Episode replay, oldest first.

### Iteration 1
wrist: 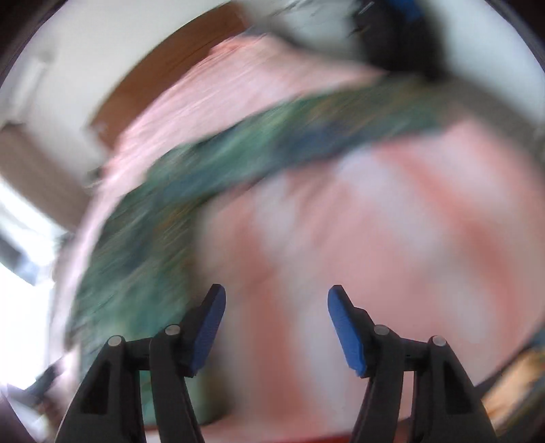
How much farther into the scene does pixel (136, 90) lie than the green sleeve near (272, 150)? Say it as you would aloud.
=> ninety-five centimetres
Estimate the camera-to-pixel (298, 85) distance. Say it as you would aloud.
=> thirty-seven centimetres
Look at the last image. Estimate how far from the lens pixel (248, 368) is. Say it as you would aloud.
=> sixteen centimetres

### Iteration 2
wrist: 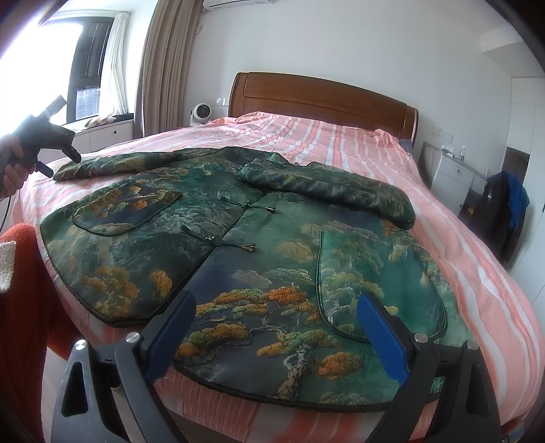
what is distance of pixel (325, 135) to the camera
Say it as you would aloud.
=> one hundred forty-one centimetres
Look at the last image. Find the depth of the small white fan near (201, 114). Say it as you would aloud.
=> one hundred ninety-one centimetres
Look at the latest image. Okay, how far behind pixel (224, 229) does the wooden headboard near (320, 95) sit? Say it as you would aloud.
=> one hundred thirty-six centimetres

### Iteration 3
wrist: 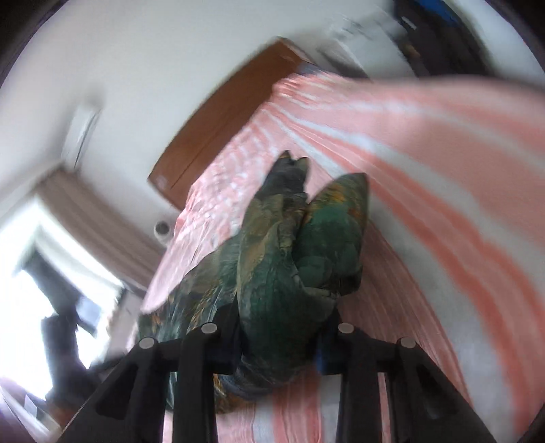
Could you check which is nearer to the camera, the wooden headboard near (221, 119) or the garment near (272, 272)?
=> the garment
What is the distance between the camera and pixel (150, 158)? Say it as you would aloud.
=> one hundred seventy-five centimetres

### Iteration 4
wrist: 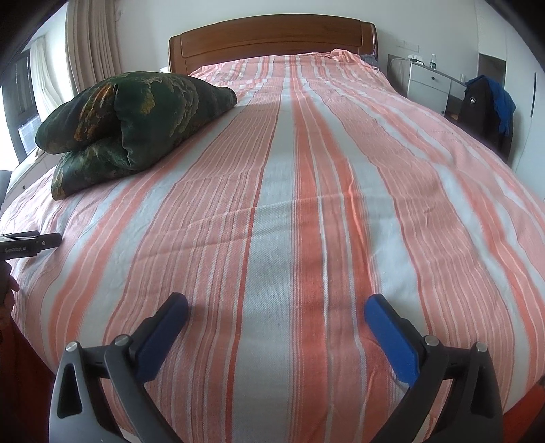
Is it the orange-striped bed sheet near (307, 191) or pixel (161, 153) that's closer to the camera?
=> the orange-striped bed sheet near (307, 191)
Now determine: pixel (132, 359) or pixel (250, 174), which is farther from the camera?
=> pixel (250, 174)
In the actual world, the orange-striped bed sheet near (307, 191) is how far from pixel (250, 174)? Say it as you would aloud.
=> five centimetres
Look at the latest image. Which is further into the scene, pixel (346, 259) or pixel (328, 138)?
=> pixel (328, 138)
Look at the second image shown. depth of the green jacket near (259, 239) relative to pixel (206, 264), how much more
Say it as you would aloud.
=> four centimetres
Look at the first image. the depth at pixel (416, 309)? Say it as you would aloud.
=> twelve centimetres
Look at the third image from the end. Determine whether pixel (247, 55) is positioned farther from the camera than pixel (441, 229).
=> yes
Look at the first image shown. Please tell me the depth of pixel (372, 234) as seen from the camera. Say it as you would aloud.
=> sixteen centimetres
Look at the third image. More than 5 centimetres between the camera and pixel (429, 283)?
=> yes
